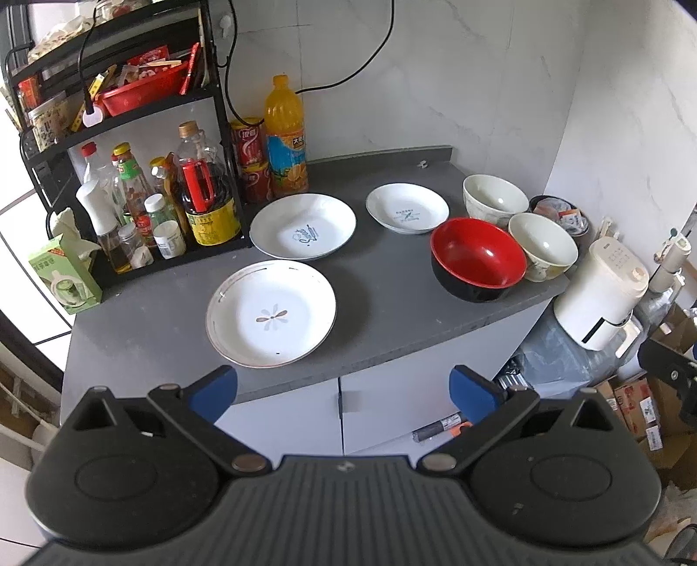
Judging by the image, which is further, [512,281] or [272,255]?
[272,255]

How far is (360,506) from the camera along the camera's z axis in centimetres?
4.7

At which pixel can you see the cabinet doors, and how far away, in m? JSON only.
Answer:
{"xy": [384, 409], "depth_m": 0.700}

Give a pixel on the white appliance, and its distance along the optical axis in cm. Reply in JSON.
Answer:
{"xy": [603, 296], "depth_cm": 61.7}

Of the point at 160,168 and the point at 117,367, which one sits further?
the point at 160,168

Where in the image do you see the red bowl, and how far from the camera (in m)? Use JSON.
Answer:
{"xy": [478, 257], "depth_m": 0.559}

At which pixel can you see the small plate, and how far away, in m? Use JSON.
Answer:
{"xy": [407, 208], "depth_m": 0.692}

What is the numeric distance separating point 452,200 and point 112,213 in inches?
29.38

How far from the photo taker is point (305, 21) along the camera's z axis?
1.609 feet

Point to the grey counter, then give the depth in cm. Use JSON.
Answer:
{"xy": [384, 287], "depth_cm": 55.0}

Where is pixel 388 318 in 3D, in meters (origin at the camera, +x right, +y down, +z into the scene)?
(0.070, 0.044, 0.507)

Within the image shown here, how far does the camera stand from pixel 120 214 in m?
0.546

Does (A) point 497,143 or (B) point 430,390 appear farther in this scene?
(A) point 497,143

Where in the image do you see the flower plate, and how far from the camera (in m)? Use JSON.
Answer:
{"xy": [270, 314], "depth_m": 0.508}

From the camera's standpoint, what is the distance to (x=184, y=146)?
0.465m

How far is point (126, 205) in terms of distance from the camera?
0.523 meters

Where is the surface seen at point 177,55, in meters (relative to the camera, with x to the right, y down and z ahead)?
(-0.319, -0.455, 0.443)

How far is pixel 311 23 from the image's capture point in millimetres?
499

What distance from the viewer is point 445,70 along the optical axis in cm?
65.6

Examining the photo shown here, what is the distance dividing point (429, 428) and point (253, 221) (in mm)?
898

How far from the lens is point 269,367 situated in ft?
1.481

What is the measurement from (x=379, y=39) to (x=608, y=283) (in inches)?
30.70

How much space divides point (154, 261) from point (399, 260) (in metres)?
0.488
